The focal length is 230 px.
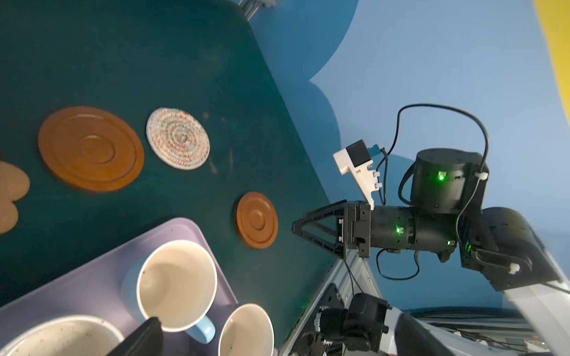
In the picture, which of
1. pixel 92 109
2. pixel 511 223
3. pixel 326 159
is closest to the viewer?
pixel 511 223

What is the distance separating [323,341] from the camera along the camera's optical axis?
0.48 metres

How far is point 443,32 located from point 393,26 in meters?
0.10

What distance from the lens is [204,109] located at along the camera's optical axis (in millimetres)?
455

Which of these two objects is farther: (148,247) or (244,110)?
(244,110)

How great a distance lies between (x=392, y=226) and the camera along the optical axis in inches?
11.87

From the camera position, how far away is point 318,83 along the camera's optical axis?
2.152 ft

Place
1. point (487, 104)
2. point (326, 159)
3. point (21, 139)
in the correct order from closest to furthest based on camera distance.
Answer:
1. point (21, 139)
2. point (487, 104)
3. point (326, 159)

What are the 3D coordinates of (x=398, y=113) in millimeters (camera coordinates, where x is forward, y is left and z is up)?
(566, -268, 140)

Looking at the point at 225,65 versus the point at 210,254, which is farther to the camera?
the point at 225,65

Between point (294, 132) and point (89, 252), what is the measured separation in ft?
1.70

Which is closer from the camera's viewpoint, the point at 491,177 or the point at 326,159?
the point at 491,177

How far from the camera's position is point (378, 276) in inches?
29.67

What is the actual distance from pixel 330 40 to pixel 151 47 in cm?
42.2

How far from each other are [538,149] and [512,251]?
362 millimetres

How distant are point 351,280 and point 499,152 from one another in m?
0.44

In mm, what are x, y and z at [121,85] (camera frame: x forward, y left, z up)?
(352, 249, 130)

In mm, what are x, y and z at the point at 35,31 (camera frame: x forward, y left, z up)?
(295, 316, 173)

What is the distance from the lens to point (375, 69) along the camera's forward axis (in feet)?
1.91

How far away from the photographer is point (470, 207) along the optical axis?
0.926ft

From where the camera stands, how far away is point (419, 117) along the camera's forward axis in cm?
56.6

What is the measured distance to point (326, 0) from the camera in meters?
0.60

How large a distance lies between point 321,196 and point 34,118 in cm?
57.8
